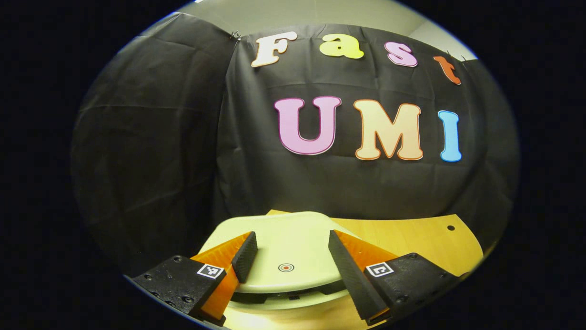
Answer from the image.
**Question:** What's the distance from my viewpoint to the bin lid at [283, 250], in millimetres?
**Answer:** Approximately 146mm.

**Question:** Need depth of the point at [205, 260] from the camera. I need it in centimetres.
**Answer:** It's roughly 7.2cm from the lens.

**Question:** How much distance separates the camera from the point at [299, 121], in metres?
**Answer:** Around 0.657m.

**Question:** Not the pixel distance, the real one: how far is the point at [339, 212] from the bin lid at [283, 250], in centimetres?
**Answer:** About 63.2cm apart.

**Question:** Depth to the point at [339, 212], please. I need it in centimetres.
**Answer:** I'd say 70.4cm.

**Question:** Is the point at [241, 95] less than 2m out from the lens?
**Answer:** Yes.

